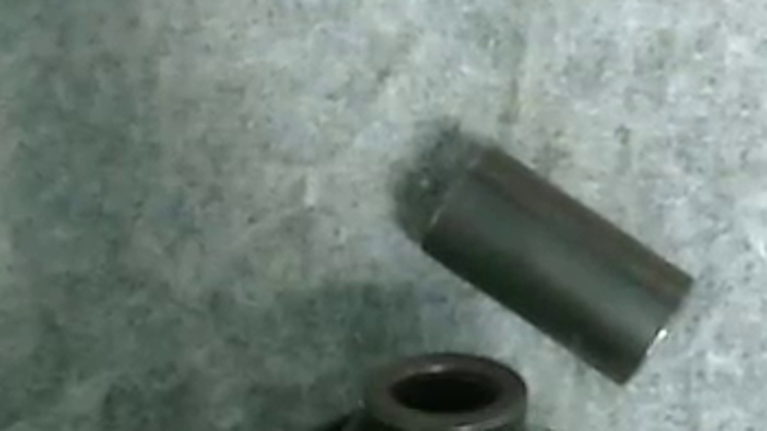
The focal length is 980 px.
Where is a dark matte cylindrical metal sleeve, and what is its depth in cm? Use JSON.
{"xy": [532, 248], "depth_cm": 12.5}
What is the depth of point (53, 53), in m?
0.141
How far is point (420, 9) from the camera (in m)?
0.147
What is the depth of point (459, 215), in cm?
12.6
